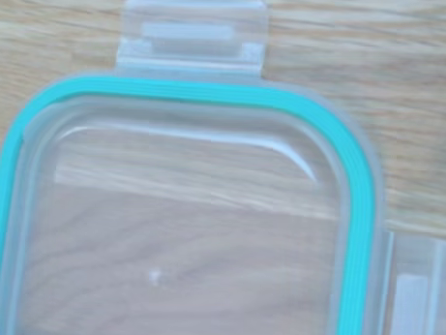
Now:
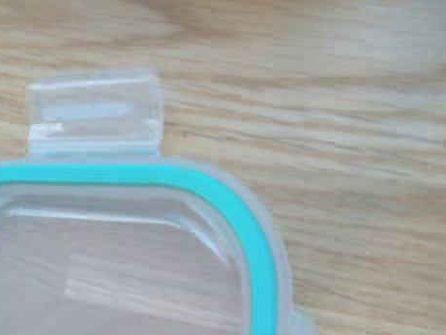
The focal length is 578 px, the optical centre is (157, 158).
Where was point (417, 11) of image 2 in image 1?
out of view
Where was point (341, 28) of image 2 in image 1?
out of view
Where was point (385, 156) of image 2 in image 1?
[356, 33]
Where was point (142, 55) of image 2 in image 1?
out of view
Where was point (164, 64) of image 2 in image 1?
out of view
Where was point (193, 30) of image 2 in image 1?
out of view
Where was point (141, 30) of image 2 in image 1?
out of view
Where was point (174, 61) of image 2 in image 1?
out of view
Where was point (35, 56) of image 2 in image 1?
out of view
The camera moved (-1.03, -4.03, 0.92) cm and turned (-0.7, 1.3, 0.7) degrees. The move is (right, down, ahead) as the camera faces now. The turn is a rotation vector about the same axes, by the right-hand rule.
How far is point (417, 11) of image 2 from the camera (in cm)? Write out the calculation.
In image 1: out of view, so can't triangulate
Estimated depth ≈ 16.7 cm
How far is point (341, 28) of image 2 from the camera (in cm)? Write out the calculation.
In image 1: out of view, so can't triangulate
Estimated depth ≈ 17.4 cm
